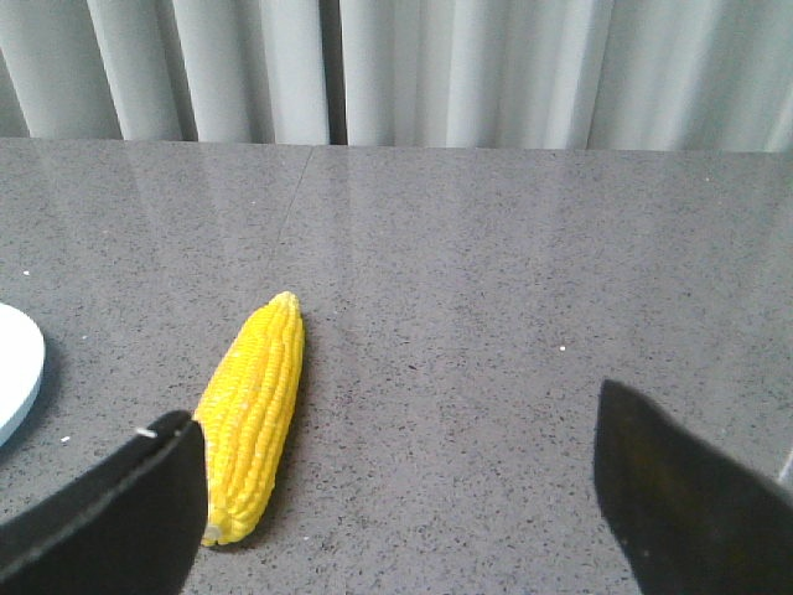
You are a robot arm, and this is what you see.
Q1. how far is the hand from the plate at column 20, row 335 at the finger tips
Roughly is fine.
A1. 39 cm

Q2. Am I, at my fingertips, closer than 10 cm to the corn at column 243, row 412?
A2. no

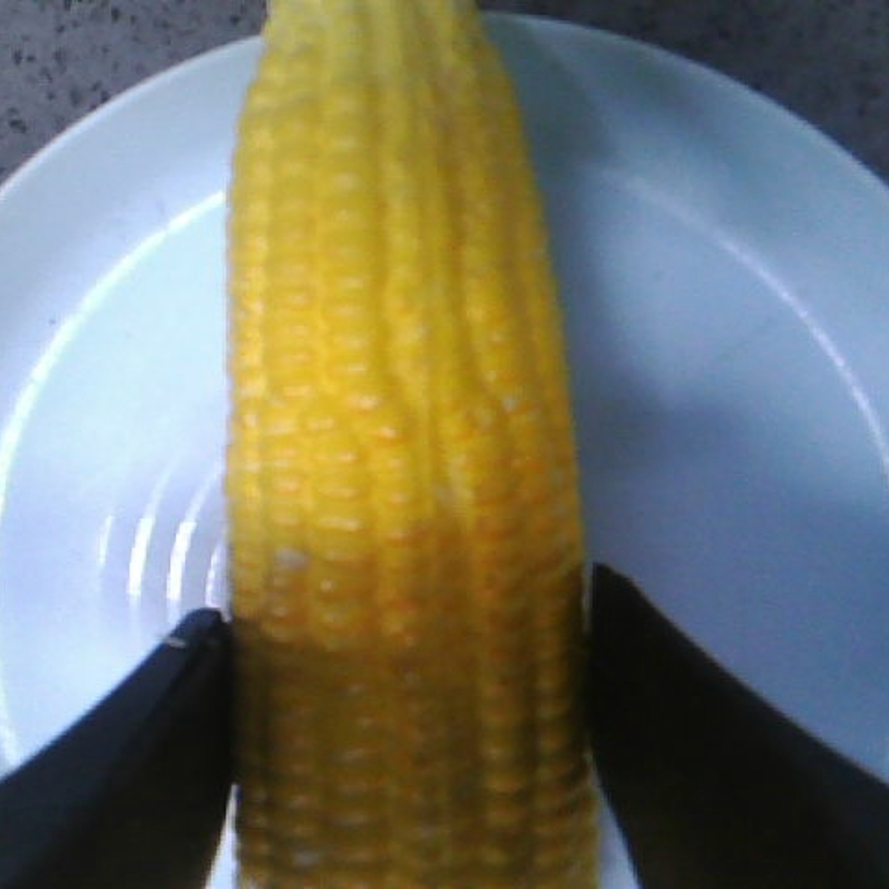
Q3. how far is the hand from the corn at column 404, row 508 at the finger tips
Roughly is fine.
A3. 3 cm

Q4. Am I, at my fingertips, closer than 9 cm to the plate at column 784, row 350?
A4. yes

